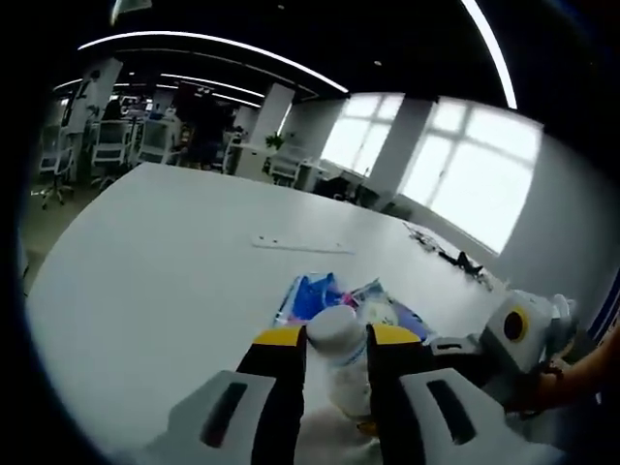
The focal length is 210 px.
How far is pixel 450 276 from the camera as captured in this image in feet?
2.554

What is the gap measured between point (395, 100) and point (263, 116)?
11.481 feet

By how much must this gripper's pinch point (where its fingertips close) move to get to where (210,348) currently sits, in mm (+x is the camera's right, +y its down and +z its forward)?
(-130, 69, 51)

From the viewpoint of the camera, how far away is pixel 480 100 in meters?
1.691

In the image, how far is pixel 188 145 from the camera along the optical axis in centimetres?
179.5

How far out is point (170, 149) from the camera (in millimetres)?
1590

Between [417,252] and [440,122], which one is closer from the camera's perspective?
[417,252]

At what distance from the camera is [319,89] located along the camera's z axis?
4.405 m

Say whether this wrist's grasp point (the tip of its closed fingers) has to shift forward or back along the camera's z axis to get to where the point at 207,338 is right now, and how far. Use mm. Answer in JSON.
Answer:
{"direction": "forward", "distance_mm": 59}

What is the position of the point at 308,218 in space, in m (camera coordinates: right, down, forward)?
(-0.076, -0.073, 0.705)

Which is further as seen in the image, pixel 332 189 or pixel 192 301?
pixel 332 189

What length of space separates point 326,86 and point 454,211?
4.543 metres

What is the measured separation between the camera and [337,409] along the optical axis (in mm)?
167

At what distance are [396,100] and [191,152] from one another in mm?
3412

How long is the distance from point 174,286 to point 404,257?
72.0 cm

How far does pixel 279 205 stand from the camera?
0.703 metres

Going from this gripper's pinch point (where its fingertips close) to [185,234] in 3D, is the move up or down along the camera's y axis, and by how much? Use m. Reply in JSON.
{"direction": "up", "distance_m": 0.059}

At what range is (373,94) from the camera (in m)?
3.413

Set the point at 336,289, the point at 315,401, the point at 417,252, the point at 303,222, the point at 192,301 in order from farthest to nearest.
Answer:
the point at 417,252
the point at 303,222
the point at 336,289
the point at 192,301
the point at 315,401

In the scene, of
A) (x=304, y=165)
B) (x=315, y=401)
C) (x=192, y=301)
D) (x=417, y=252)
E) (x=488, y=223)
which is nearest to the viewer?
(x=315, y=401)

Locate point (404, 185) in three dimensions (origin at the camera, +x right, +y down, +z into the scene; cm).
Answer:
(110.3, -80.5, 285.8)

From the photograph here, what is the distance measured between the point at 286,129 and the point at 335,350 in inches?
269.61

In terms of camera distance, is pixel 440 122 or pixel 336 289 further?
pixel 440 122

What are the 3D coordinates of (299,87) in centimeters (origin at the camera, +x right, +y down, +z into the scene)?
(-84.3, -416.1, 446.3)

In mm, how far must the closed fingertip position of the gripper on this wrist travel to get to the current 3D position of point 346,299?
233

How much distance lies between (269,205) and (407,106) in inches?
130.80

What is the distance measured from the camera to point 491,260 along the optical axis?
5.752ft
